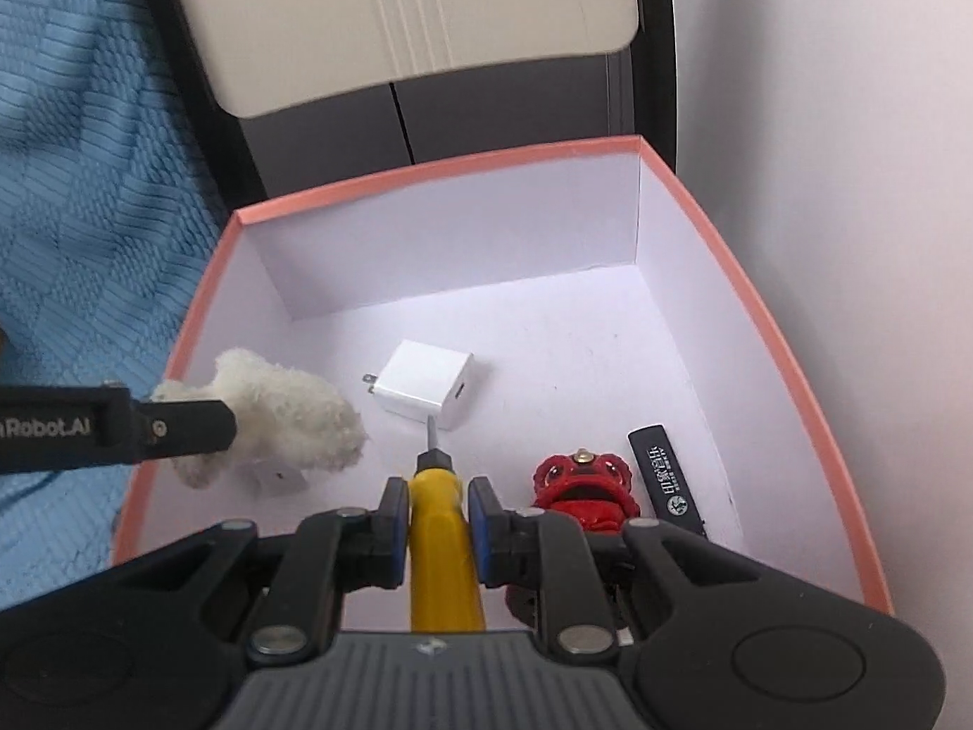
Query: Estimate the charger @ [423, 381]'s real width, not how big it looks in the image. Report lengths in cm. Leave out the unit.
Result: 6.0
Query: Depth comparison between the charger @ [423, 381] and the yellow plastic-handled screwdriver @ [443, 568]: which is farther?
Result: charger
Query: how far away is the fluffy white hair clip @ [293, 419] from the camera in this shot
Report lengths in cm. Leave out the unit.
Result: 18.4
